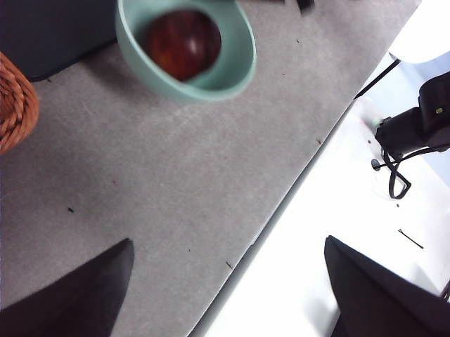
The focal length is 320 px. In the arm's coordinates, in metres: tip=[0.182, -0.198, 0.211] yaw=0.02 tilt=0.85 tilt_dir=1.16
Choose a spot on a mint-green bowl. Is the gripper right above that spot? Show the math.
Mint-green bowl: at (227, 78)
Spot straight below the gripper: (139, 278)
Error right in the image: about 0.051 m
Error up in the image: about 0.176 m
Image right, in the arm's axes = (cos(yaw), sin(yaw)) = (cos(0.02), sin(0.02)) = (1.000, 0.020)
Image up, in the arm's axes = (-sin(yaw), cos(yaw)) = (-0.020, 1.000)
Move = error right * image right + error up * image up = 0.051 * (1.000, 0.020) + 0.176 * (-0.020, 1.000) = (0.047, 0.177) m
Goal = tip + move = (0.182, -0.198) + (0.047, 0.177) = (0.229, -0.021) m
Length of the move = sqrt(0.047^2 + 0.177^2) = 0.183 m
Lined up (within 0.02 m)? 0.183 >= 0.02, so no
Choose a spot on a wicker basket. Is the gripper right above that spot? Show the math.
Wicker basket: at (19, 103)
Spot straight below the gripper: (139, 278)
Error right in the image: about -0.106 m
Error up in the image: about 0.108 m
Image right, in the arm's axes = (cos(yaw), sin(yaw)) = (cos(0.02), sin(0.02)) = (1.000, 0.020)
Image up, in the arm's axes = (-sin(yaw), cos(yaw)) = (-0.020, 1.000)
Move = error right * image right + error up * image up = -0.106 * (1.000, 0.020) + 0.108 * (-0.020, 1.000) = (-0.108, 0.106) m
Goal = tip + move = (0.182, -0.198) + (-0.108, 0.106) = (0.074, -0.092) m
Length of the move = sqrt((-0.108)^2 + 0.106^2) = 0.151 m
Lined up (within 0.02 m)? 0.151 >= 0.02, so no
